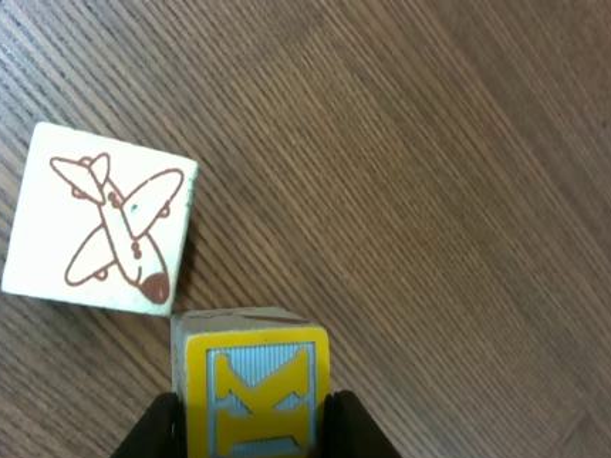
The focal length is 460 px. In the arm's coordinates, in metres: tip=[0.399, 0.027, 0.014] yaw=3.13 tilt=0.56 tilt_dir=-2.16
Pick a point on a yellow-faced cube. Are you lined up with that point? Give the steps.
Yellow-faced cube: at (250, 350)
Spot straight below the gripper: (252, 420)
Gap right in the picture ≈ -0.002 m
Gap up in the picture ≈ 0.016 m
Picture right, in the arm's axes = (cos(yaw), sin(yaw)) = (cos(3.13), sin(3.13)) = (-1.000, 0.012)
Picture up, in the arm's axes = (-sin(yaw), cos(yaw)) = (-0.012, -1.000)
Move = gap right × picture right + gap up × picture up = -0.002 × (-1.000, 0.012) + 0.016 × (-0.012, -1.000) = (0.002, -0.016) m
Goal = tip + move = (0.399, 0.027) + (0.002, -0.016) = (0.401, 0.011) m
Length of the move = √(0.002² + (-0.016)²) = 0.016 m
Lined up (within 0.02 m)? 0.016 < 0.02, so yes
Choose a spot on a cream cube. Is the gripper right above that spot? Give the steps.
Cream cube: at (105, 192)
Spot straight below the gripper: (252, 420)
Gap right in the picture ≈ -0.030 m
Gap up in the picture ≈ 0.046 m
Picture right, in the arm's axes = (cos(yaw), sin(yaw)) = (cos(3.13), sin(3.13)) = (-1.000, 0.012)
Picture up, in the arm's axes = (-sin(yaw), cos(yaw)) = (-0.012, -1.000)
Move = gap right × picture right + gap up × picture up = -0.030 × (-1.000, 0.012) + 0.046 × (-0.012, -1.000) = (0.029, -0.046) m
Goal = tip + move = (0.399, 0.027) + (0.029, -0.046) = (0.428, -0.019) m
Length of the move = √(0.029² + (-0.046)²) = 0.054 m
Lined up (within 0.02 m)? 0.054 ≥ 0.02, so no
